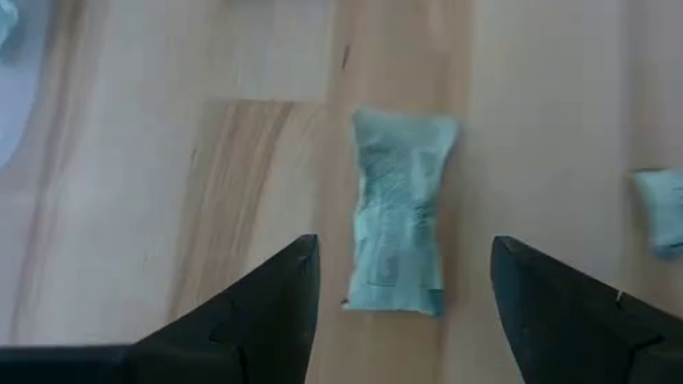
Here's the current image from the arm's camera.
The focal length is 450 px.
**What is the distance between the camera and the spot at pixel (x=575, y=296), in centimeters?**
Roughly 7.2 cm.

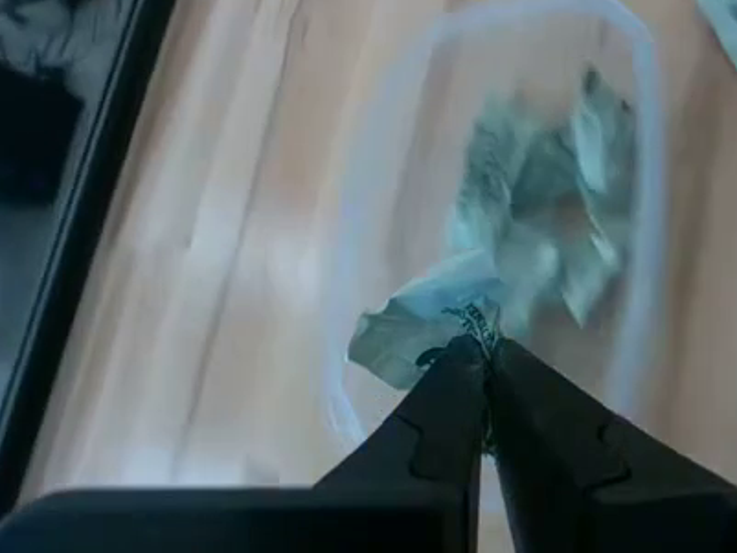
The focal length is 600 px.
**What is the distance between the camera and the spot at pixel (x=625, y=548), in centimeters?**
Roughly 4.8 cm.

